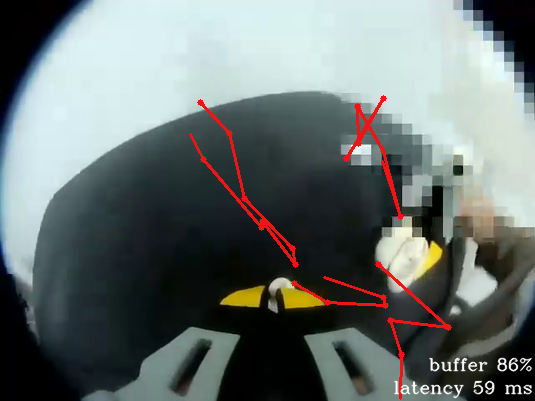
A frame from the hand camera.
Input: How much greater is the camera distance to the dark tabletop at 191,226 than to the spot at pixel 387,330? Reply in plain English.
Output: Looks like 0.066 meters.
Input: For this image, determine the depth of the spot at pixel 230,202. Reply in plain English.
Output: Depth: 0.196 meters.
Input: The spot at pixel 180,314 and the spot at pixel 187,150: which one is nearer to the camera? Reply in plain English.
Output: The spot at pixel 180,314.
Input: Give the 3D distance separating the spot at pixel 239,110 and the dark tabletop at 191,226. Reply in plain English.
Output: Just about 0.347 meters.
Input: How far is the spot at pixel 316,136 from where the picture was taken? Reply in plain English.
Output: 0.314 meters or so.
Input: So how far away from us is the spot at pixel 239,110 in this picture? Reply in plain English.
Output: Roughly 0.397 meters from the viewpoint.
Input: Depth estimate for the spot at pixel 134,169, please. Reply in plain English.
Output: The spot at pixel 134,169 sits about 0.235 meters away.
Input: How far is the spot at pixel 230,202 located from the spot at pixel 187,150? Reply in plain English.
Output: It comes to 0.153 meters.
